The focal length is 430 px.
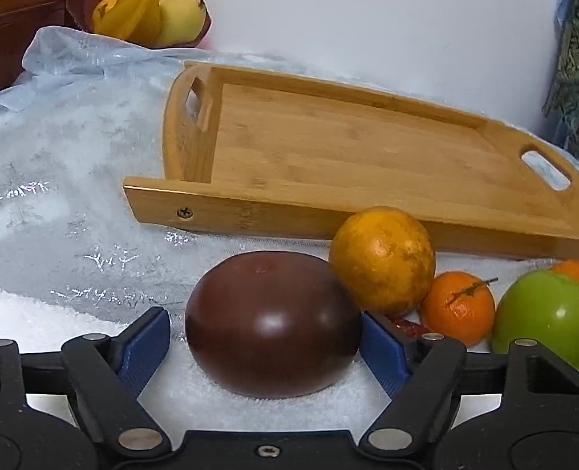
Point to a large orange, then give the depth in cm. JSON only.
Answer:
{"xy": [383, 258], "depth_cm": 18.5}

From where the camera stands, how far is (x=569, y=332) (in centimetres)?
16.3

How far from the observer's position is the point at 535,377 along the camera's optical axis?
0.280ft

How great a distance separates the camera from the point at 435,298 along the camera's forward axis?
0.653 ft

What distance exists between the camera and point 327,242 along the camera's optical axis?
23.2 cm

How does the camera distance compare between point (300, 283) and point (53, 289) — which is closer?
point (300, 283)

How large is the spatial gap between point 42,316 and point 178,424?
0.072 meters

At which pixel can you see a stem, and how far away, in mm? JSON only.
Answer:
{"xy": [482, 283], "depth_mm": 196}

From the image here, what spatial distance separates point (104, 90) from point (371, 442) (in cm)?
40.4

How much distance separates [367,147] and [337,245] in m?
0.175

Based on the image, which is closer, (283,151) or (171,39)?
(283,151)

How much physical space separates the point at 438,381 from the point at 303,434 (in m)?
0.034

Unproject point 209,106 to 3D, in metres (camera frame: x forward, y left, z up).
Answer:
(0.332, 0.065, 0.105)

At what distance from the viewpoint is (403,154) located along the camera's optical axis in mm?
351

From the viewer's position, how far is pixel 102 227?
21.1 centimetres

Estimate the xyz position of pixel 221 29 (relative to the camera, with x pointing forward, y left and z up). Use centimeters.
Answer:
(69.8, 12.1, 37.1)

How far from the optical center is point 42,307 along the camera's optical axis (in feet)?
0.502

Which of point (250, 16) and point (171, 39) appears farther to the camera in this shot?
point (250, 16)

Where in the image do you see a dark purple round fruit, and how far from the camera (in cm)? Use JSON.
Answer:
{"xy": [272, 322], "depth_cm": 13.8}

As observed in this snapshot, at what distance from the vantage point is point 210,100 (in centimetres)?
34.1

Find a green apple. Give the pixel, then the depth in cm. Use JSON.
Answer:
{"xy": [546, 317], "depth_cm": 16.9}
